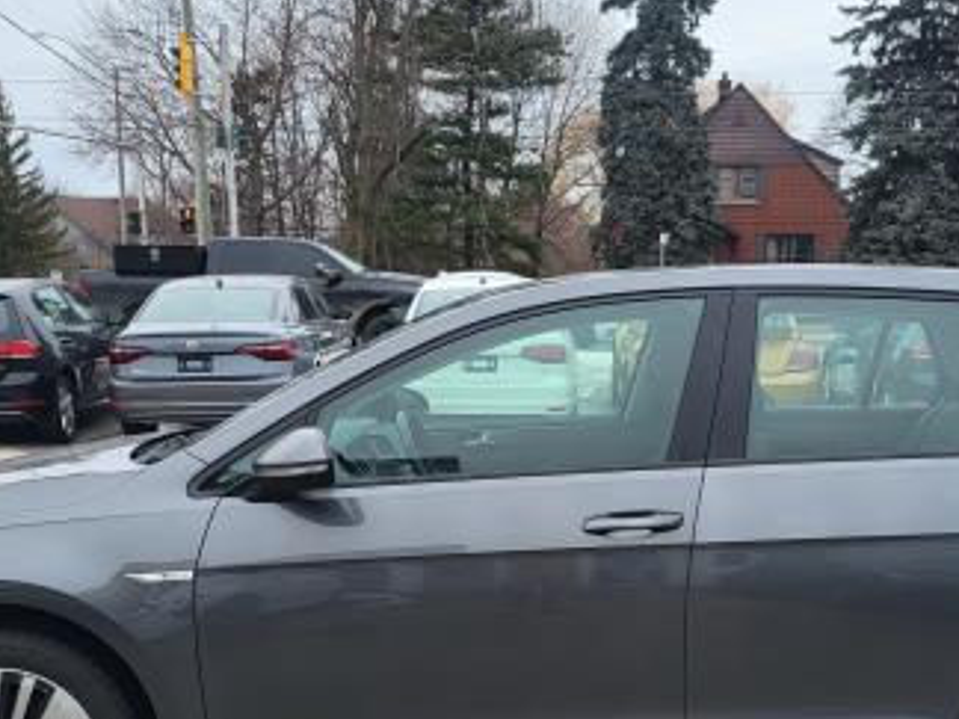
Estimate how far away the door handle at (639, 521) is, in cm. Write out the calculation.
Edge pixels: (583, 525), (684, 520)
Real size ≈ 22.6 cm
Apparent size = √((684 − 583)² + (525 − 520)²) = 101 px
Focal length ≈ 1420 px
Distance = focal length × real size ÷ apparent size = 1420 × 22.6 ÷ 101 = 317.7 cm
